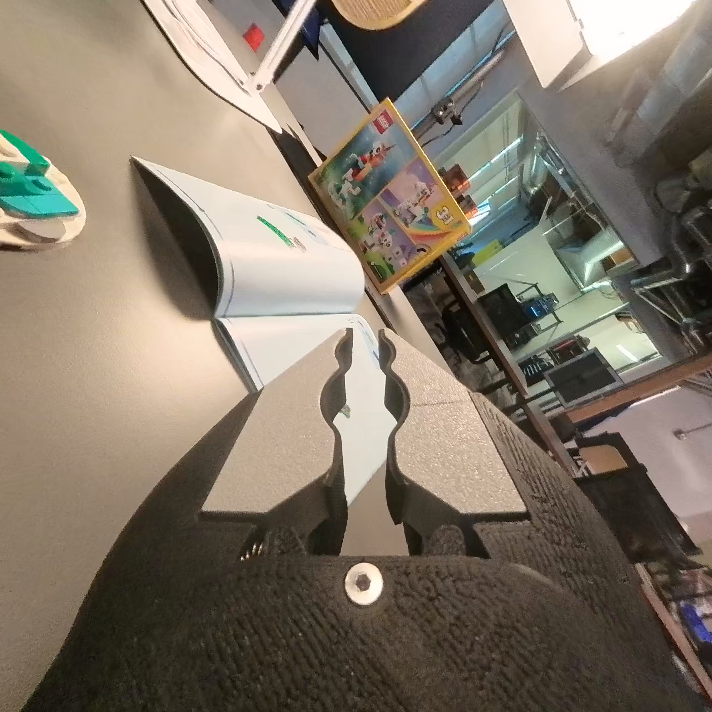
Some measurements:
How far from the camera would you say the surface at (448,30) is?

Around 68.1 inches

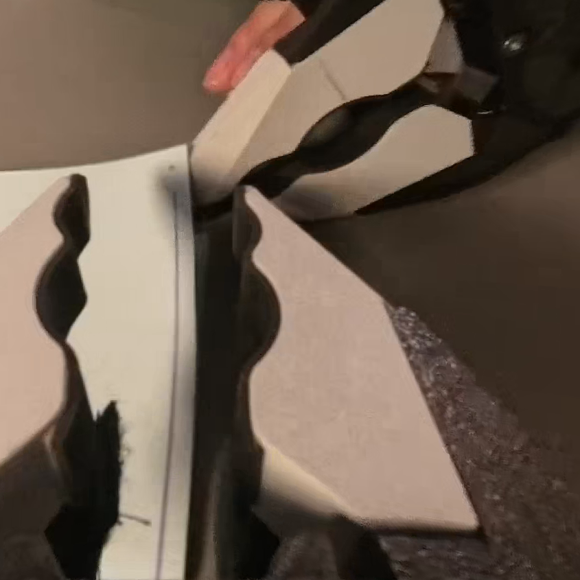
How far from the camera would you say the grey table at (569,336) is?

Around 8.0 inches

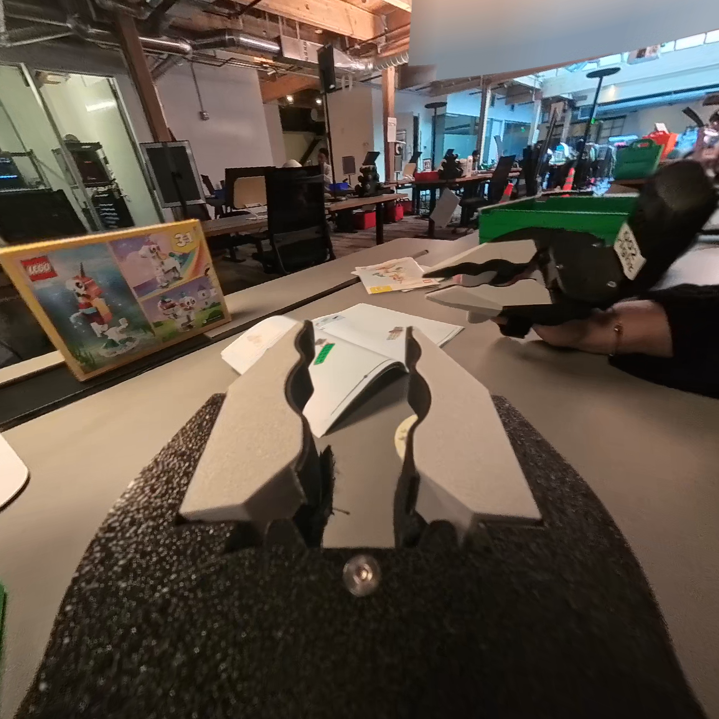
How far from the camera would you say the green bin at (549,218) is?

Around 19.9 inches

